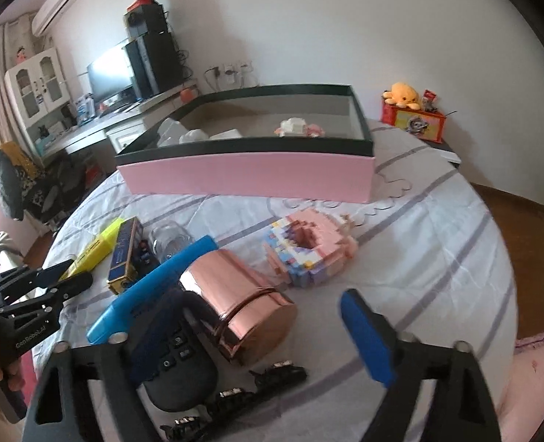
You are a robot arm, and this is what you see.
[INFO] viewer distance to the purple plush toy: No purple plush toy in view.
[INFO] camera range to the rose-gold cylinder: 9.3cm.
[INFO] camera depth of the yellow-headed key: Not in view.
